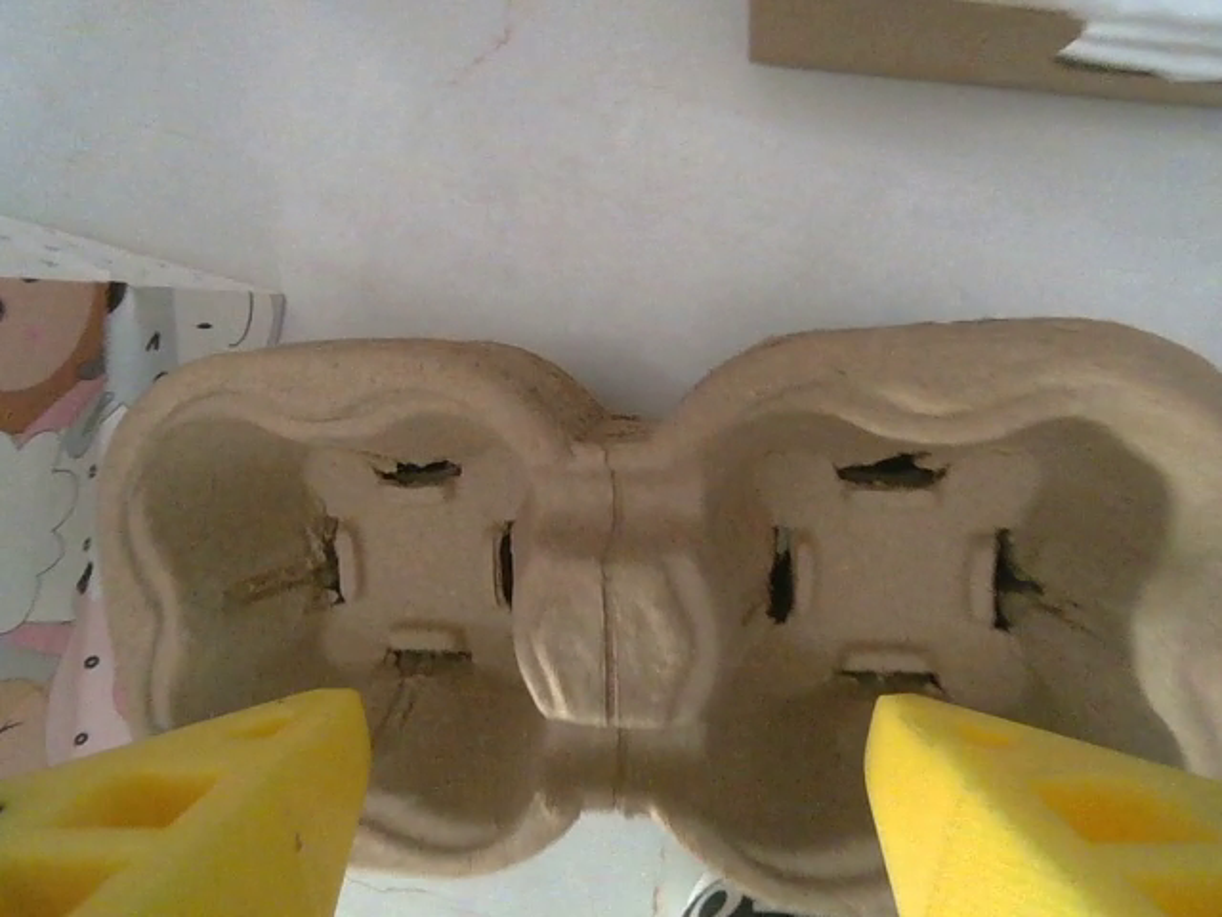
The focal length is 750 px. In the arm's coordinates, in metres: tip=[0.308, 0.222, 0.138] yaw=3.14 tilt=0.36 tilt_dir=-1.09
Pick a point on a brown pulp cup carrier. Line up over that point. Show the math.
Brown pulp cup carrier: at (583, 606)
Going straight down, the gripper lands at: (655, 620)
Error right in the picture ~ -0.013 m
Error up in the picture ~ 0.001 m
Picture right, in the arm's axes = (cos(yaw), sin(yaw)) = (cos(3.14), sin(3.14)) = (-1.000, 0.002)
Picture up, in the arm's axes = (-sin(yaw), cos(yaw)) = (-0.002, -1.000)
Move = error right * picture right + error up * picture up = -0.013 * (-1.000, 0.002) + 0.001 * (-0.002, -1.000) = (0.013, -0.001) m
New position = tip + move = (0.308, 0.222) + (0.013, -0.001) = (0.321, 0.221) m
Length of the move = sqrt(0.013**2 + (-0.001)**2) = 0.013 m
Lined up to begin with (within 0.02 m)? 0.013 < 0.02, so yes
